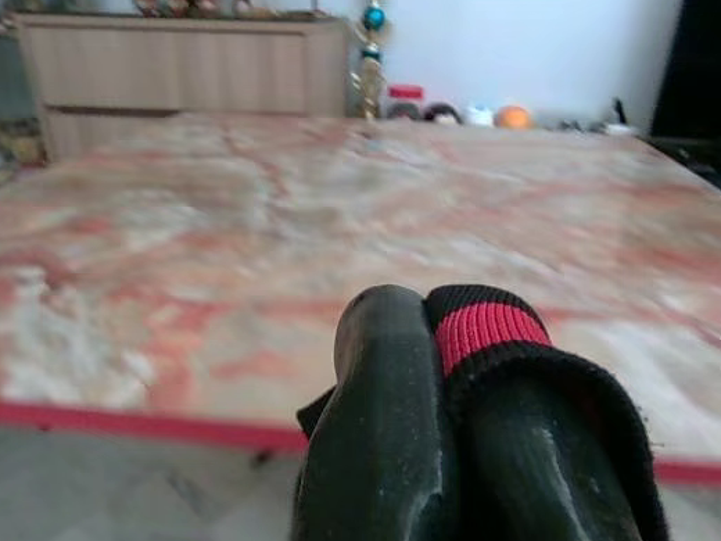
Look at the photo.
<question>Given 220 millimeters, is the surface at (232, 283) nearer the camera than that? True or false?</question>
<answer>false</answer>
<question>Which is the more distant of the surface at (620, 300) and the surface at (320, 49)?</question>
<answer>the surface at (320, 49)</answer>
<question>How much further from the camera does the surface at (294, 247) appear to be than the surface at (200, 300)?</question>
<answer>94 millimeters</answer>
